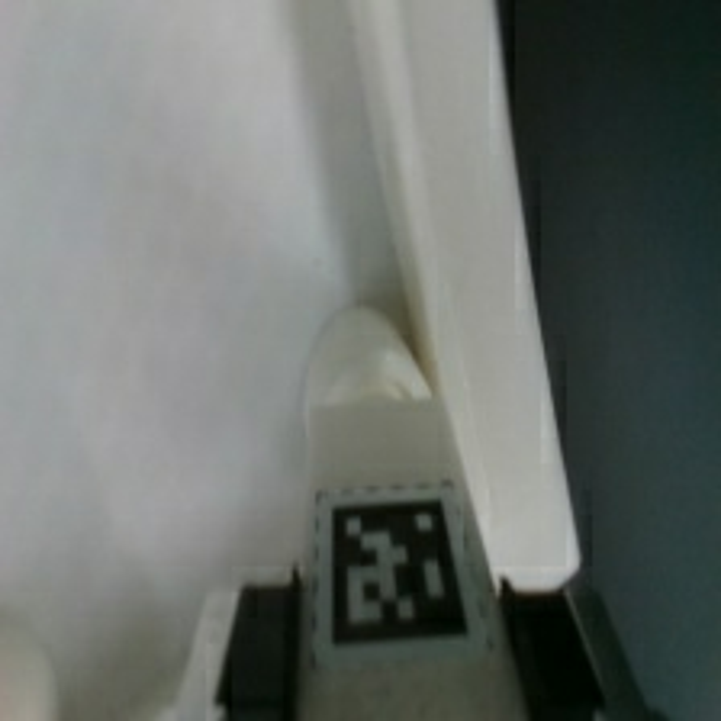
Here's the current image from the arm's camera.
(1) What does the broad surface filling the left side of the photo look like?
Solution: Plain, smooth and whitish
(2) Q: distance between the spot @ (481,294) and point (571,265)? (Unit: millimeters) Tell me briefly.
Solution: 51 mm or so.
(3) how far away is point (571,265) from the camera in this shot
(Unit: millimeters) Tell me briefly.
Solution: Around 161 mm.
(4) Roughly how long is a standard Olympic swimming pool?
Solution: 50 metres
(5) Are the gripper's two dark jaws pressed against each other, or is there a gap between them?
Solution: There's a gap between them
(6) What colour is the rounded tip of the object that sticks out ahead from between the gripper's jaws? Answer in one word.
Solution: White
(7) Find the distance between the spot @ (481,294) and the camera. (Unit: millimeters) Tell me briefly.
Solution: 126 mm, roughly.
